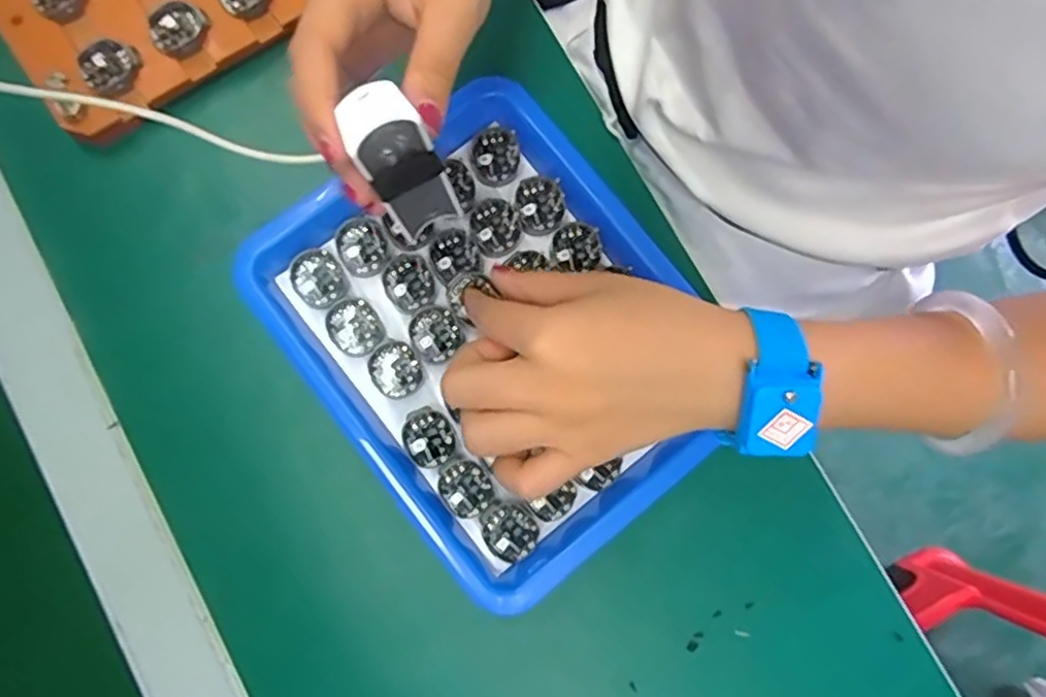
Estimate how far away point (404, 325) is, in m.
0.323
